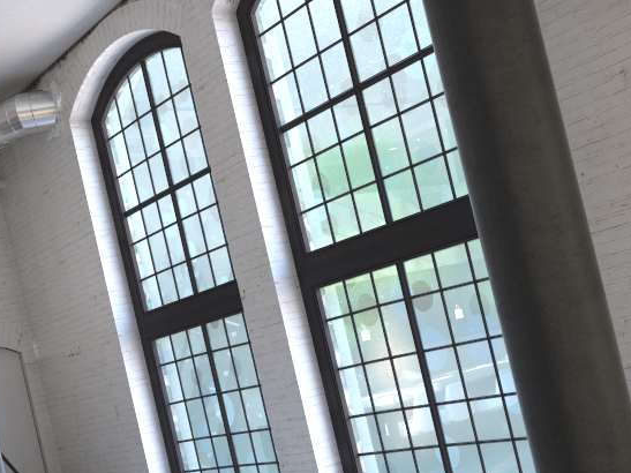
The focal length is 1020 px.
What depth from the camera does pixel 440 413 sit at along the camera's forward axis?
7807mm

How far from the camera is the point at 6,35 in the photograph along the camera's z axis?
10.4m

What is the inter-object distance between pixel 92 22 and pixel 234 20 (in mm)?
2111

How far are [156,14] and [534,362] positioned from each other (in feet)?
20.1

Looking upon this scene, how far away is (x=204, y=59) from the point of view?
918 centimetres

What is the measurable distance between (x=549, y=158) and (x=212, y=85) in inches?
190

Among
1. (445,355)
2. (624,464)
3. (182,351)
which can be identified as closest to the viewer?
(624,464)

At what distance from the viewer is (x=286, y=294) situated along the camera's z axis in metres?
8.79

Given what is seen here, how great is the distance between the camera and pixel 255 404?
32.0ft

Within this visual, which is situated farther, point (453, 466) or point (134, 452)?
point (134, 452)

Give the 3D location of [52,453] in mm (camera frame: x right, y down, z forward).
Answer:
(-3290, 2721, 12708)

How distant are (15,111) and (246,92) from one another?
356 centimetres

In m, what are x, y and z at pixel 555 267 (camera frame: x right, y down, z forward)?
(1.12, 0.14, 4.76)

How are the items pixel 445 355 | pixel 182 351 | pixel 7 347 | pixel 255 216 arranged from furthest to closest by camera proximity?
pixel 7 347, pixel 182 351, pixel 255 216, pixel 445 355

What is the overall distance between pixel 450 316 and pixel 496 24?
3.16 metres

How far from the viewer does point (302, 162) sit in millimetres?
8766

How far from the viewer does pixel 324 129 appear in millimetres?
8510

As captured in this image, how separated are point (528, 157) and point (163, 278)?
260 inches

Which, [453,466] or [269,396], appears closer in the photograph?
[453,466]

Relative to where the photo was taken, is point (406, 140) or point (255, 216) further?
point (255, 216)

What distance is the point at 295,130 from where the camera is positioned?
28.9 ft

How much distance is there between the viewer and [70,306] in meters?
11.9

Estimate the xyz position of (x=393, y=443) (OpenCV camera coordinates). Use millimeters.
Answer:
(642, 1694, 8265)
